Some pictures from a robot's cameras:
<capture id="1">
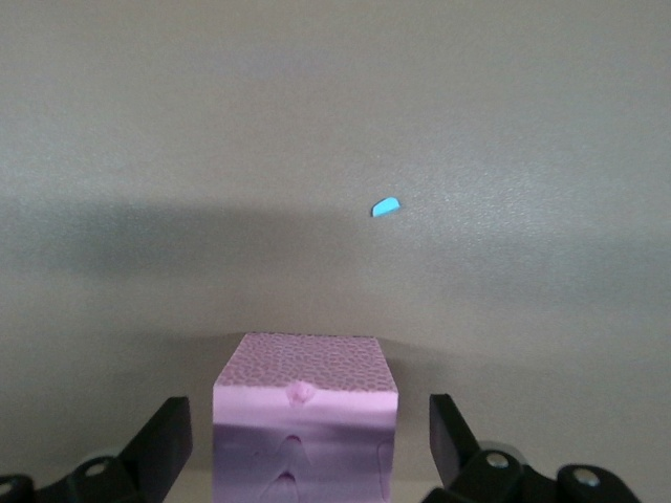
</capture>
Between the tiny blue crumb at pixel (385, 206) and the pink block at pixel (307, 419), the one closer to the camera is the pink block.
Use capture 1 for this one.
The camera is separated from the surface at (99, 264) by 181 mm.
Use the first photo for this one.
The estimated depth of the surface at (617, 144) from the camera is 184 mm.
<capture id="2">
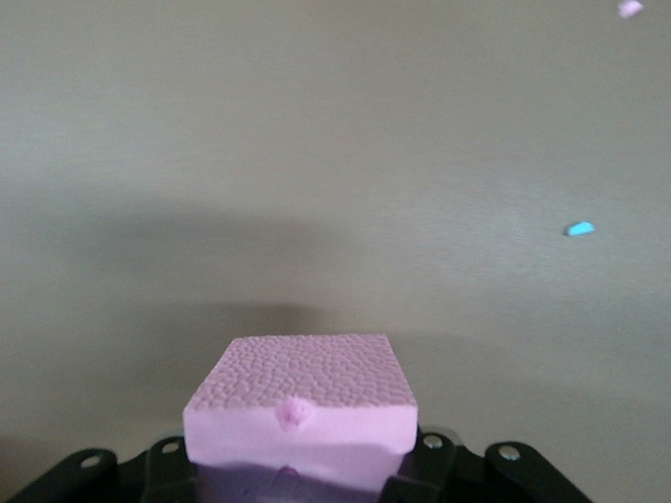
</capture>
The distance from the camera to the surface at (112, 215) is 220 mm.
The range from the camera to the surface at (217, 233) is 221 mm.
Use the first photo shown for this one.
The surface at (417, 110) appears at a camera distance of 180 mm.
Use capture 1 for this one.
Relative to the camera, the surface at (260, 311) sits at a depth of 185 mm.
